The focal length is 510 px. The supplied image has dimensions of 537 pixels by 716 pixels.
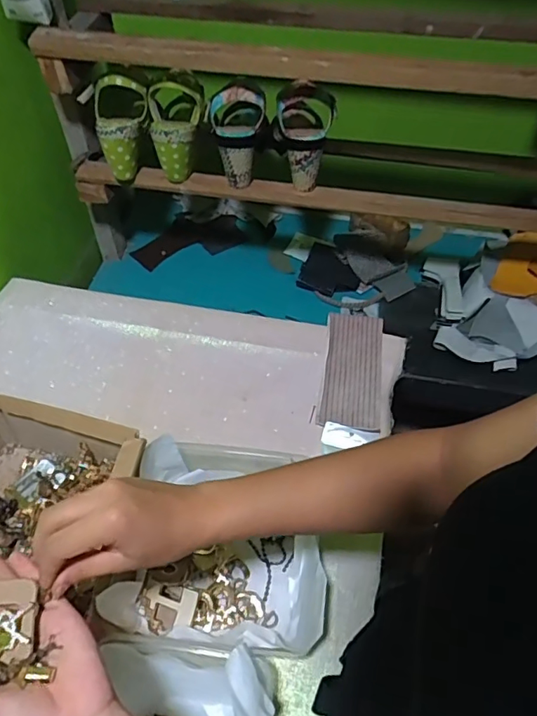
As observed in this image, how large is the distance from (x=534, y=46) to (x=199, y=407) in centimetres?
69.3

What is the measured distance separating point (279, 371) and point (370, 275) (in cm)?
39.5

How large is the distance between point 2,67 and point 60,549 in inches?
29.68

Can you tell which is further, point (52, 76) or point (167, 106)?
point (167, 106)

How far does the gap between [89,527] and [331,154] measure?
78.4 centimetres

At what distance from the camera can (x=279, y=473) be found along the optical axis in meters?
0.41

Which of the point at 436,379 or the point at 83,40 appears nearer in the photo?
the point at 83,40

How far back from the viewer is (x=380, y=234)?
1.08m

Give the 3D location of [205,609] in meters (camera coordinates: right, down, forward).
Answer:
(-0.065, 0.257, 0.529)

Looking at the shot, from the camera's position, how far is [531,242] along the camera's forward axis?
36.91 inches

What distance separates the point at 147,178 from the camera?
0.82m

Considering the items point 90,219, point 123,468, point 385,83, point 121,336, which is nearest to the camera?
point 123,468

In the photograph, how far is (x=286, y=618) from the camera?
1.746 ft

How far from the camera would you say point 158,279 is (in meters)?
1.07

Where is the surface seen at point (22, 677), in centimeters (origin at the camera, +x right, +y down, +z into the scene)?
(-14.9, 19.3, 31.4)

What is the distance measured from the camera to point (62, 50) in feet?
2.19

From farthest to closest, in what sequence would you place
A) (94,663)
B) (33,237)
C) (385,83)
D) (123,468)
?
(33,237)
(385,83)
(123,468)
(94,663)

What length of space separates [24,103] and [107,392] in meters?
0.51

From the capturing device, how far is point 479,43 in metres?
0.73

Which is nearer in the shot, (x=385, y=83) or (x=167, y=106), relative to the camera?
(x=385, y=83)

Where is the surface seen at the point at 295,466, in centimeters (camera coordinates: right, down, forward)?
(2.2, 8.7, 41.2)

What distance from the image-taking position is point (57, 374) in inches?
27.90

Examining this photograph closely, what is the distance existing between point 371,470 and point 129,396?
40.4cm
